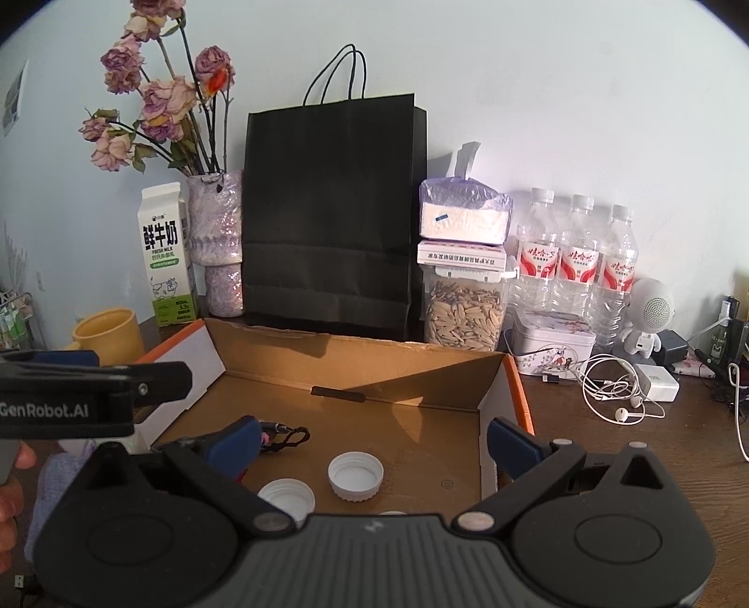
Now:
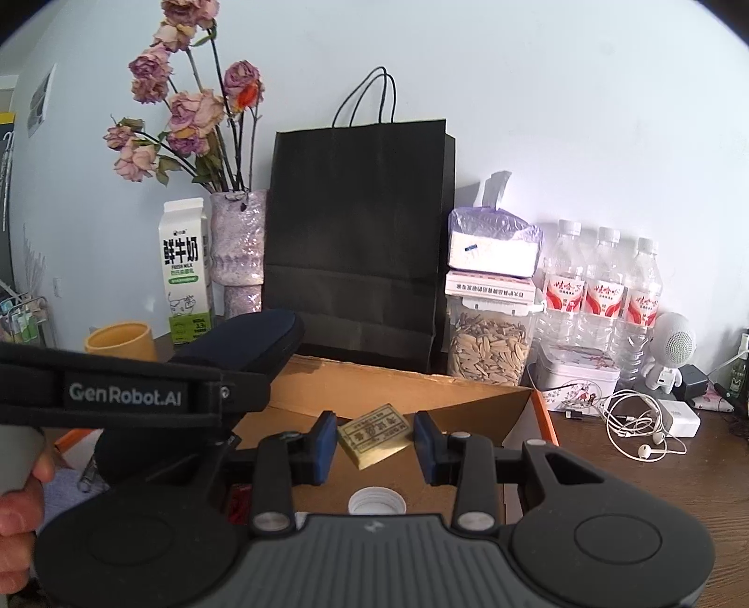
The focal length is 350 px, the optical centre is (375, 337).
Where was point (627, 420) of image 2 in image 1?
[604, 383]
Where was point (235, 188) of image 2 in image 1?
[211, 171]
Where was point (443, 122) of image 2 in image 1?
[411, 96]
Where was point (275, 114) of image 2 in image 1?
[246, 96]
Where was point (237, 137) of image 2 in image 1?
[210, 121]
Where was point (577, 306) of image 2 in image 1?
[551, 272]
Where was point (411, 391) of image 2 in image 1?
[385, 358]
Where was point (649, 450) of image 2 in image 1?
[626, 414]
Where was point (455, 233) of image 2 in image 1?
[426, 203]
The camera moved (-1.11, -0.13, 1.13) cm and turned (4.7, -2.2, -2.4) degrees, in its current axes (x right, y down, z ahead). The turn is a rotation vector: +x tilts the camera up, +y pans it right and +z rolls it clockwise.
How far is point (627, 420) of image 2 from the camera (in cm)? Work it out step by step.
Same point in image 1: (604, 383)
Lens distortion: too large to triangulate
Depth by eye ≈ 34.3 cm
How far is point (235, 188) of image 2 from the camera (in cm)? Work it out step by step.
Same point in image 1: (211, 171)
Lens distortion: too large to triangulate
Depth by eye ≈ 45.8 cm
